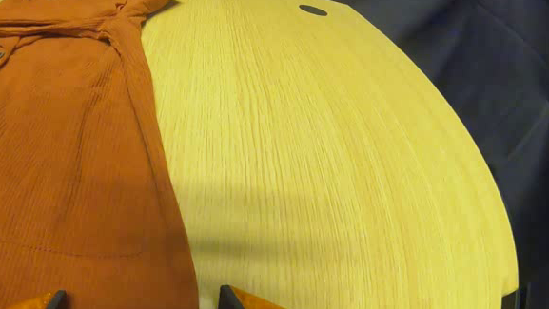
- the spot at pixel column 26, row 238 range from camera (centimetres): 12.1
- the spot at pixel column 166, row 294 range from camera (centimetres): 13.2
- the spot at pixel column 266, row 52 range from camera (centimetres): 34.2
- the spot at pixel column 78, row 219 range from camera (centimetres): 14.2
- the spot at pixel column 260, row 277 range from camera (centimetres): 15.7
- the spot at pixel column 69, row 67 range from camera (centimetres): 23.4
